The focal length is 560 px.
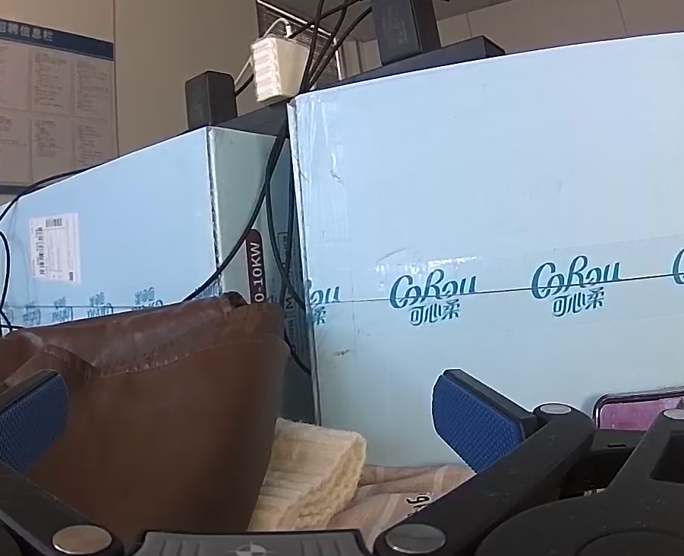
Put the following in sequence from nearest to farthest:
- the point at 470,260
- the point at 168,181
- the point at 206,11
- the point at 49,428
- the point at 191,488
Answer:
1. the point at 49,428
2. the point at 191,488
3. the point at 470,260
4. the point at 168,181
5. the point at 206,11

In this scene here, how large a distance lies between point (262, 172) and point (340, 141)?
0.371 feet

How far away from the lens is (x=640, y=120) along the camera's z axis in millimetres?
289

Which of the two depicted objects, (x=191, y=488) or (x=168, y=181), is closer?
(x=191, y=488)

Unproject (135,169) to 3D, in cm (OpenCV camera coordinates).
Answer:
(-18.1, -9.6, 47.0)

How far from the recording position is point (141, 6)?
8.479ft

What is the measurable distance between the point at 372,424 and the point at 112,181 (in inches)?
12.90

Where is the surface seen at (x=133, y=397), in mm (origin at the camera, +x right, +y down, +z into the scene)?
(-114, 68, 297)

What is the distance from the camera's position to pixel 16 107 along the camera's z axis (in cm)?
199.7

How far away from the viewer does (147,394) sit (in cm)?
29.6

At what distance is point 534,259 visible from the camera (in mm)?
317

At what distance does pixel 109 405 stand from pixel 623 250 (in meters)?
0.306

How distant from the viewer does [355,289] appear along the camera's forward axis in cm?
35.8

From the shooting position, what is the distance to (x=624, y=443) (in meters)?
0.087

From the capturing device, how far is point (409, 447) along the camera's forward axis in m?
0.350

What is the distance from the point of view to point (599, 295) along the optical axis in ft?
0.997

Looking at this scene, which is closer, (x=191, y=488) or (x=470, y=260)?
(x=191, y=488)

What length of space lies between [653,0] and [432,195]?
13.299ft

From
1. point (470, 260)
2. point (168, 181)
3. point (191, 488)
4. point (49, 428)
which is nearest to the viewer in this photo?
point (49, 428)

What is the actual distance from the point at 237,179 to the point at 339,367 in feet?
0.555

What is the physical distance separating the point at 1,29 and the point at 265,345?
2370 mm

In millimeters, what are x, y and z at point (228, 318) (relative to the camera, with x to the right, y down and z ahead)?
(-67, 24, 334)
